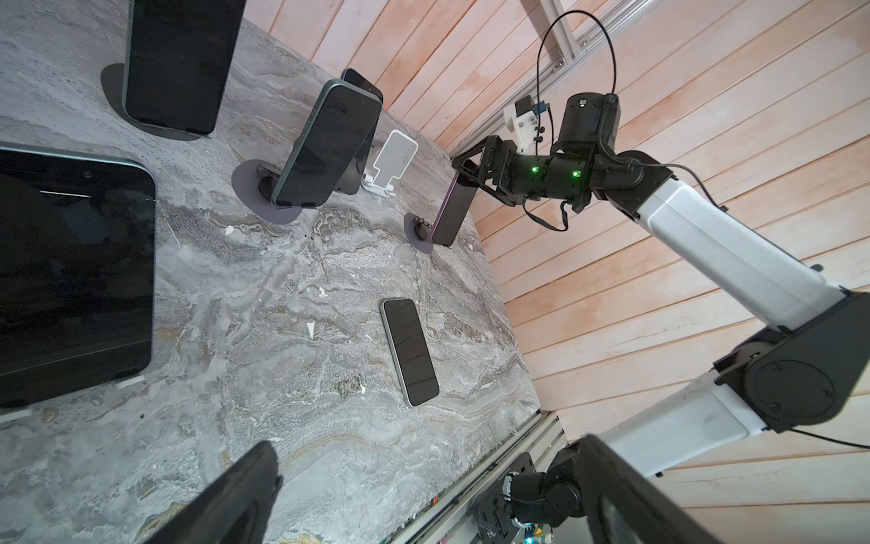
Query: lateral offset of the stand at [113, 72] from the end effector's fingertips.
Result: Left by 0.308 m
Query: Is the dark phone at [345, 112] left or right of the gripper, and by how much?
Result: Left by 0.074 m
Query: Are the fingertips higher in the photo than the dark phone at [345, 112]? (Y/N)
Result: N
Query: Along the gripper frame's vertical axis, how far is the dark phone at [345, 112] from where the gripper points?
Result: Up by 0.092 m
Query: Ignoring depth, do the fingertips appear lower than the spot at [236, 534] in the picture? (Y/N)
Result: N
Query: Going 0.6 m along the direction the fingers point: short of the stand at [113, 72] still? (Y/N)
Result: N
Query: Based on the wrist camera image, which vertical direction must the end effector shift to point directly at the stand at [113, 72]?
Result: Up
